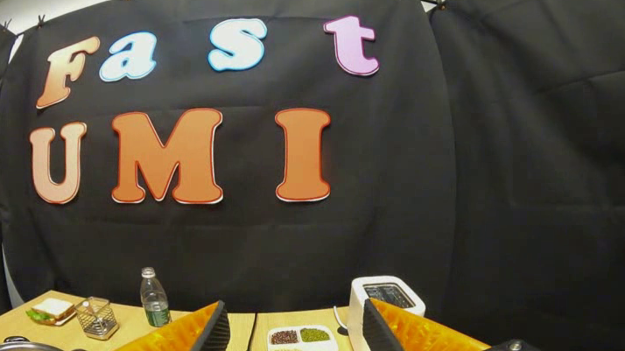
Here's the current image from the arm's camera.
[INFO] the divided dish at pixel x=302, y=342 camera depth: 20.7 inches
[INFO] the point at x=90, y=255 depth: 25.7 inches
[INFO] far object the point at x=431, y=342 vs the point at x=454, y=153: The point at x=454, y=153
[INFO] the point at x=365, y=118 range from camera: 32.9 inches
